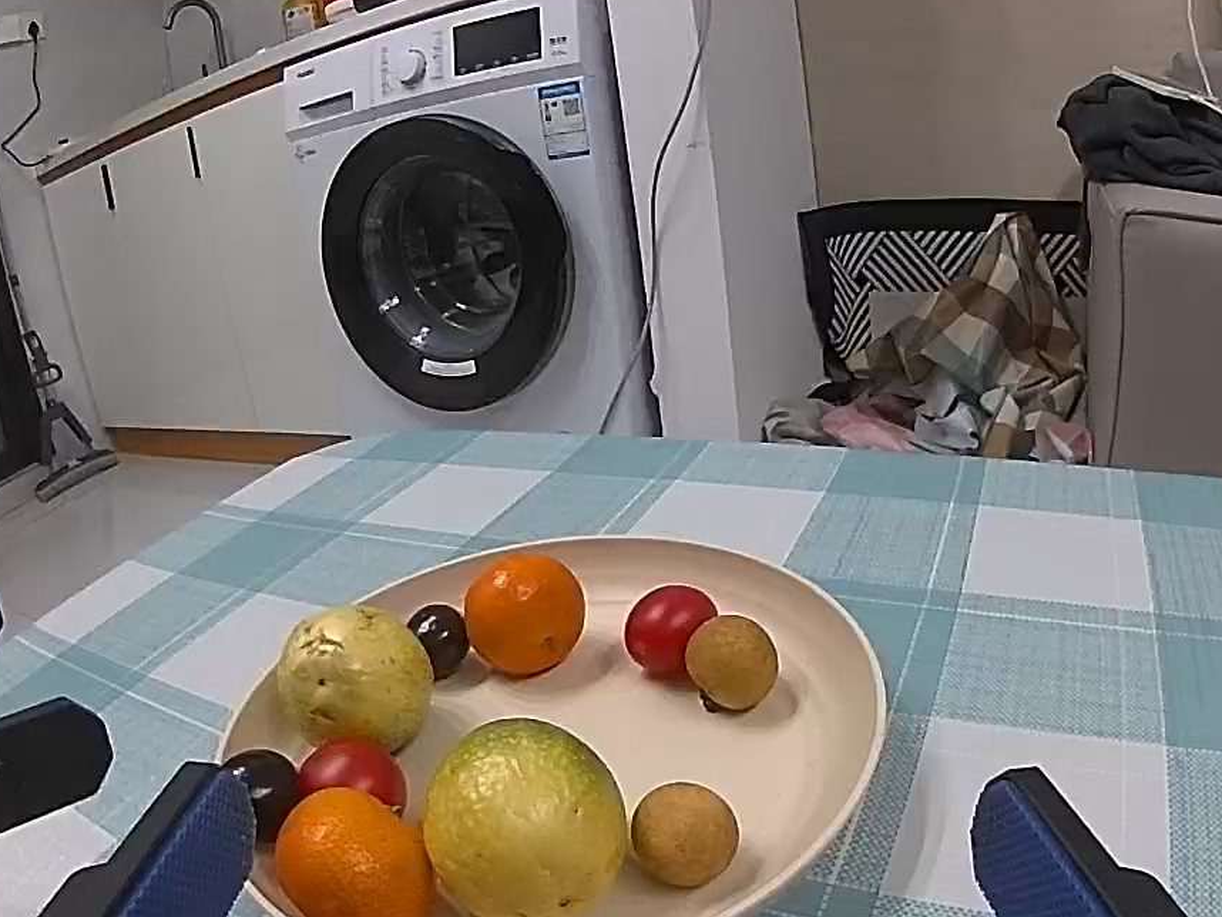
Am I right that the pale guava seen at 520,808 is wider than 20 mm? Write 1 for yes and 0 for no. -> 1
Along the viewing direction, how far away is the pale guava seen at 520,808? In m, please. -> 0.182 m from the camera.
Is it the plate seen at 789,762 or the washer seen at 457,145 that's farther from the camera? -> The washer sits farther back.
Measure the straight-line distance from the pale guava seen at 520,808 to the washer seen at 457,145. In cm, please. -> Around 119.9 cm.
